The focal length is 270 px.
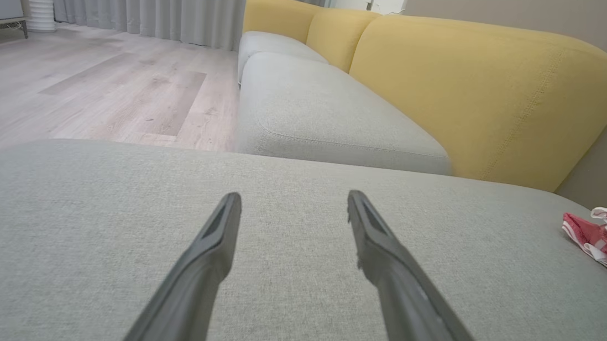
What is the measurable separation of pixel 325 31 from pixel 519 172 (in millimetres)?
1812

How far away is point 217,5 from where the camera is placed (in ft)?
10.258

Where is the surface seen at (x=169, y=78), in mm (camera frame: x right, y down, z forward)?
(-940, -648, 1865)

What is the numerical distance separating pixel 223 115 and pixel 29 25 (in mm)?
2289

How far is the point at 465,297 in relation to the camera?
0.800 feet

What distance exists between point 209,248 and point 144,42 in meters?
3.379

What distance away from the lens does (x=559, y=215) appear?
46.2 centimetres

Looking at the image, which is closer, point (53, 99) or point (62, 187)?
point (62, 187)

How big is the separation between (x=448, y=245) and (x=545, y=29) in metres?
1.022

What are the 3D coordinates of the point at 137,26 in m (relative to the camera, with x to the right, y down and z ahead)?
(-1.946, -1.690, 3.059)

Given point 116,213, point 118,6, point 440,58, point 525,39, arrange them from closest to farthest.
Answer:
point 116,213 < point 525,39 < point 440,58 < point 118,6

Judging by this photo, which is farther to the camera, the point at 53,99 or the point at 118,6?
the point at 118,6

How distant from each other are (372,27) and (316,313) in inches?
60.00

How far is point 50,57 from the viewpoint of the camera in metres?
1.720

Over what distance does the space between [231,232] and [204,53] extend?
326.5 centimetres

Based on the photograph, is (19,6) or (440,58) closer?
(440,58)

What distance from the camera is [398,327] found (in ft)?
0.212

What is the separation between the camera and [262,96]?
0.776m

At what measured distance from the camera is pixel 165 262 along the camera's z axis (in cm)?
20.9

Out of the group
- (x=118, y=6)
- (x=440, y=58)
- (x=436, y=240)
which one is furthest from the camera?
(x=118, y=6)

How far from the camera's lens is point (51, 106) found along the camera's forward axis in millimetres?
1149

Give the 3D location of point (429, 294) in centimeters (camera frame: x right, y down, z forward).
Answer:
(3.0, 2.9, 6.4)

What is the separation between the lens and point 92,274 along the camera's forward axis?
187mm
